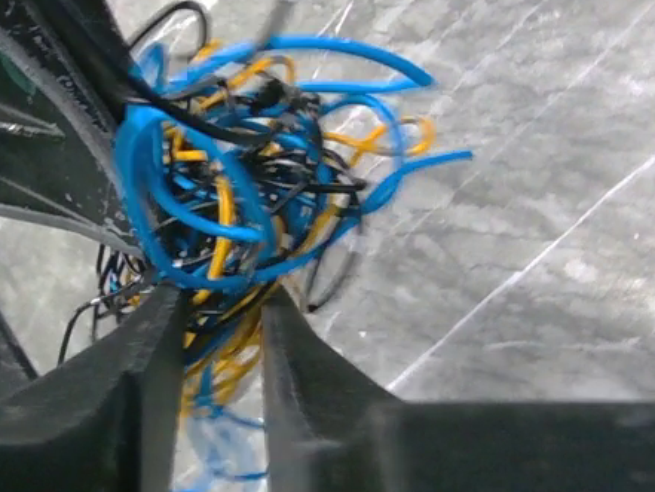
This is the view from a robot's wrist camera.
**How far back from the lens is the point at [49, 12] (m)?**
0.14 m

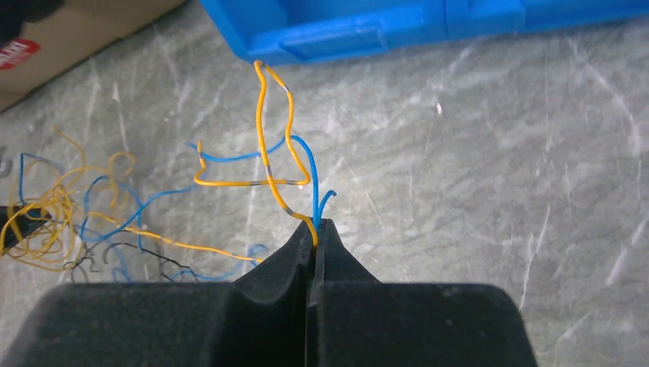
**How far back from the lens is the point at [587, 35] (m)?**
0.21 m

